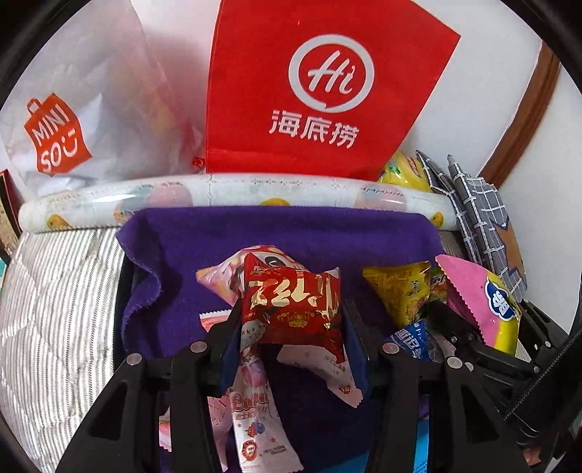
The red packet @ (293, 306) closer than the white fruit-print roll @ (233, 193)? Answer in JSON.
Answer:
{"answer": true}
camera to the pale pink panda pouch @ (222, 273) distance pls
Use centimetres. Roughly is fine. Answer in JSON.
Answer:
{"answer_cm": 15}
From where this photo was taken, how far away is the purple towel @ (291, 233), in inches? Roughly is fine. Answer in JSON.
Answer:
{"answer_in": 9}
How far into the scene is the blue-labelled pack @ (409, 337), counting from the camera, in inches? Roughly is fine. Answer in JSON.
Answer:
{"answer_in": 6}
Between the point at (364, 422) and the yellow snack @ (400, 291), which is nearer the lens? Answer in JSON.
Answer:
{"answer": "point at (364, 422)"}
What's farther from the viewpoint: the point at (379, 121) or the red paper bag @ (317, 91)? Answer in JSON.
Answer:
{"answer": "point at (379, 121)"}
